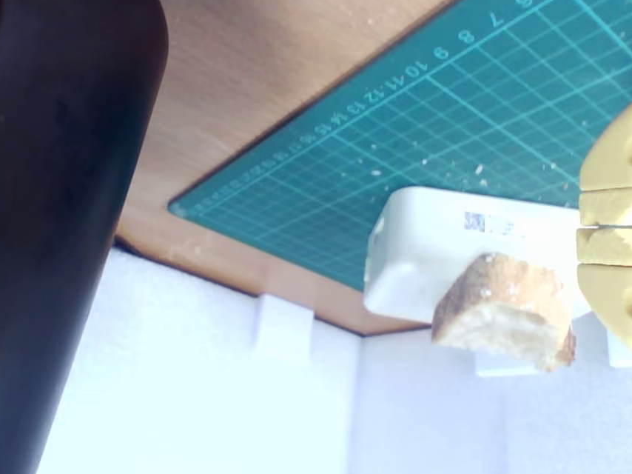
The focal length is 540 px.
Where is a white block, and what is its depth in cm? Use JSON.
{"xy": [284, 318], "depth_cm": 69.2}
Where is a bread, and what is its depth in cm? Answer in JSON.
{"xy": [498, 321], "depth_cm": 35.3}
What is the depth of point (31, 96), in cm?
16.8
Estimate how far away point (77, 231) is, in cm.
18.0
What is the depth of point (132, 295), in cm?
59.9
